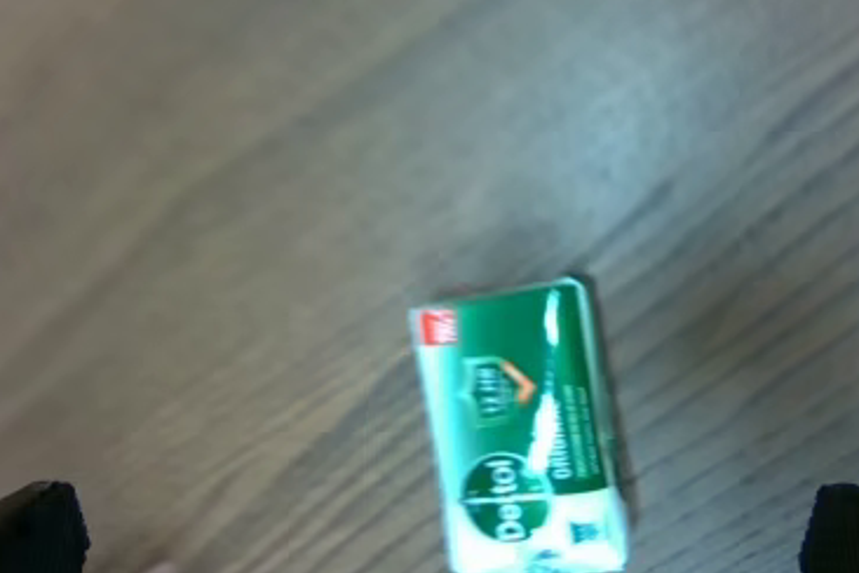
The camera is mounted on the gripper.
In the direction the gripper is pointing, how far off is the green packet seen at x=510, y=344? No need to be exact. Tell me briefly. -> 5 inches more.
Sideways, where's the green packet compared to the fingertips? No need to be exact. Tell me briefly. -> Approximately 1 inch right.
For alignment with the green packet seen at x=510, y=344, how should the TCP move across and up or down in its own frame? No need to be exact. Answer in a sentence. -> Go 1 inch to the right and 2 inches down.
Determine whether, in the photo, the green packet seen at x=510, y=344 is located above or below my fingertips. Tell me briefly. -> In the photo, the green packet seen at x=510, y=344 is above the fingertips.
